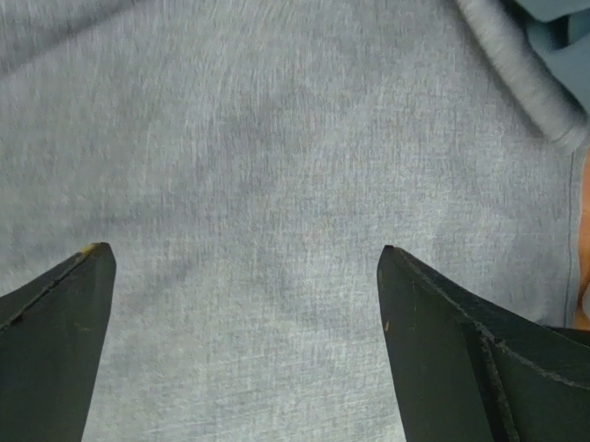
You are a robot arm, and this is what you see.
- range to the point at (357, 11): 29 cm
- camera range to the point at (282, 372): 28 cm
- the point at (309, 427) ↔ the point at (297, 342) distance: 4 cm
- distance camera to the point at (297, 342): 28 cm
